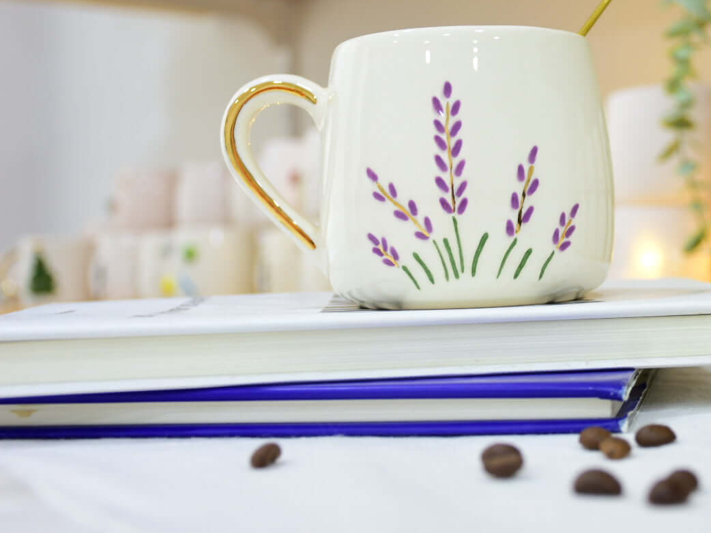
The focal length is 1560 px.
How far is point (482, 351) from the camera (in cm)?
46.6
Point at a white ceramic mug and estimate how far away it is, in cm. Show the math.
Position in the image: (445, 168)
Opposite edges: (222, 142), (611, 185)
Span in the image = sqrt((611 - 222)^2 + (185 - 142)^2) = 391 px
Actual span ≈ 12.6 cm
Distance from the camera = focal length * actual span / span in the image = 1560 * 12.6 / 391 = 50.3 cm
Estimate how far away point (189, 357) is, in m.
0.47
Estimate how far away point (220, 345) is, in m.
0.47
